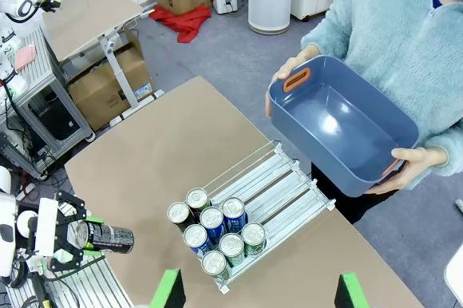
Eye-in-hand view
Please check if the blue can at (233,207)'s width goes beyond 3 centimetres.
A. Yes
B. No
A
distance from the green can at (252,233) to the blue can at (233,207)?
A. 7.4 centimetres
B. 14.3 centimetres
C. 3.9 centimetres
D. 27.5 centimetres
A
